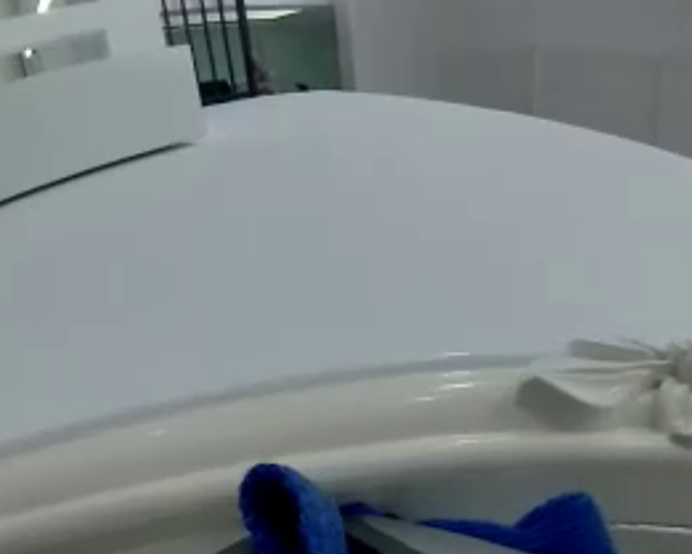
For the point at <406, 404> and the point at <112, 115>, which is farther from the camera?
The point at <112, 115>.
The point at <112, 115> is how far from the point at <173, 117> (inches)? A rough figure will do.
~7 inches.
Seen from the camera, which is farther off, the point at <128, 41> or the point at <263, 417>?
The point at <128, 41>.
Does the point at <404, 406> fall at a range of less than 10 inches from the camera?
Yes.
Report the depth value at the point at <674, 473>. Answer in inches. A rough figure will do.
~4 inches.
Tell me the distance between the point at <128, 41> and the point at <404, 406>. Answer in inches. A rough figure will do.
~146 inches.
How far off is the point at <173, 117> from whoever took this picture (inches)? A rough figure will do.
~40 inches.
